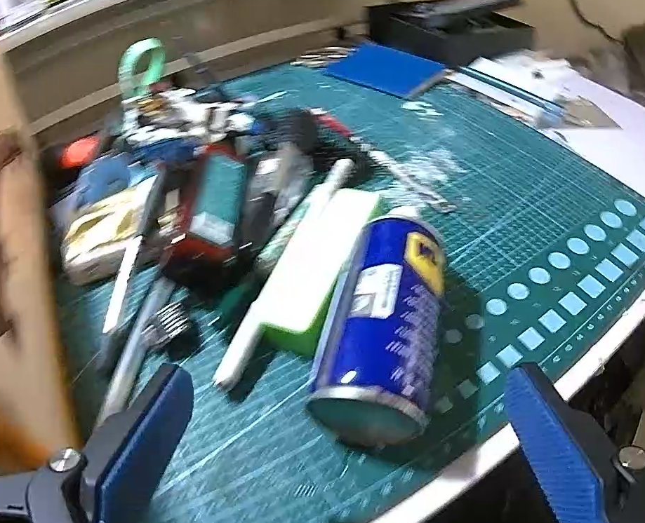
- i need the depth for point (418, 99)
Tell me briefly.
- Depth: 37.4 cm.
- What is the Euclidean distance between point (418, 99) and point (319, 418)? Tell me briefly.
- Best guess: 31.5 cm.
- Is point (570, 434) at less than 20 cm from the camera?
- yes
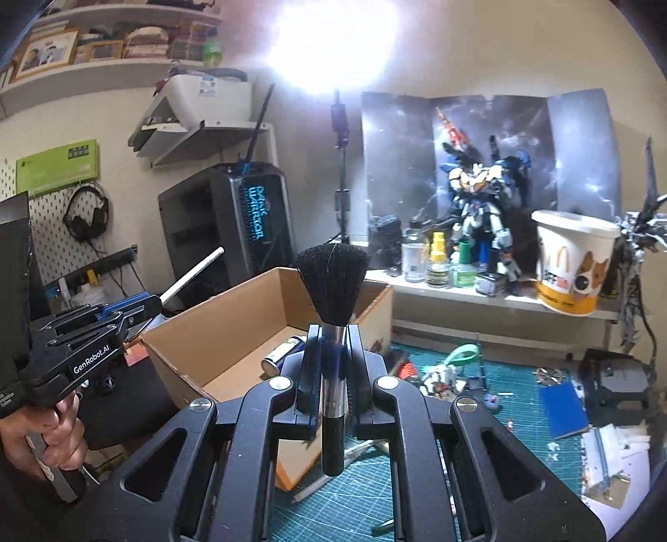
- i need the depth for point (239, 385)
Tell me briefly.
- Depth: 41.7 cm.
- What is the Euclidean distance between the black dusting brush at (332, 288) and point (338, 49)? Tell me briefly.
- Best guess: 61.5 cm.
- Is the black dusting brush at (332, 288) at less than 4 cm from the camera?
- no
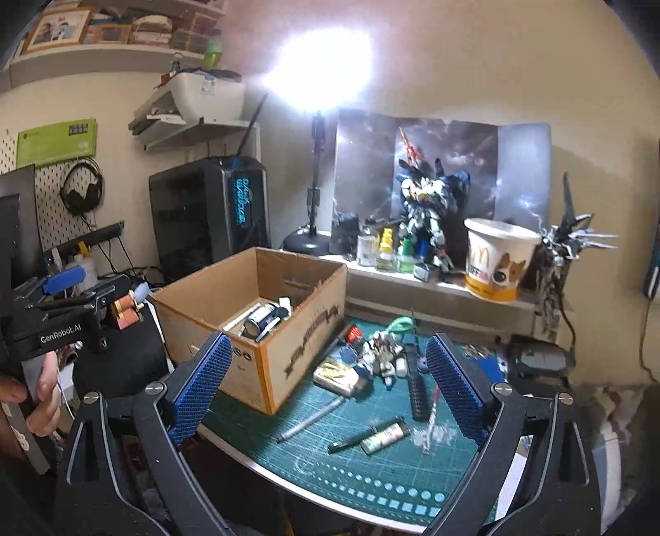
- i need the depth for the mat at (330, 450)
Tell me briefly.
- Depth: 29.3 cm.
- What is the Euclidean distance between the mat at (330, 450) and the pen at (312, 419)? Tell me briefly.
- Best guess: 6.5 cm.
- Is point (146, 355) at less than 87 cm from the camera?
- yes
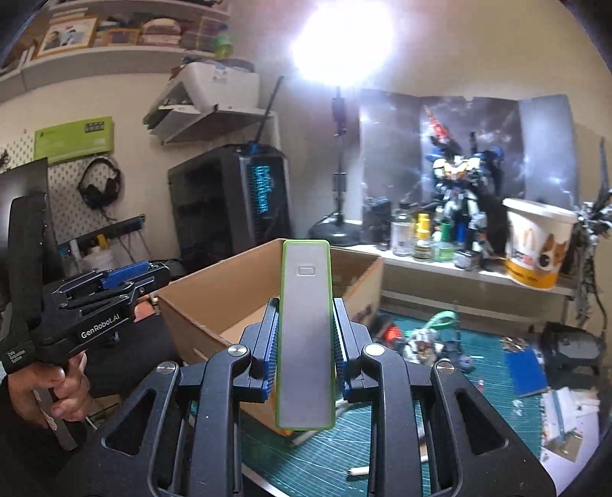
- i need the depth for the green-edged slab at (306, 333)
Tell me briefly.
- Depth: 10.0 cm.
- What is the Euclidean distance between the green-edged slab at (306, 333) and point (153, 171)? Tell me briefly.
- Best guess: 105.6 cm.
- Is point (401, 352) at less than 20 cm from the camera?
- no
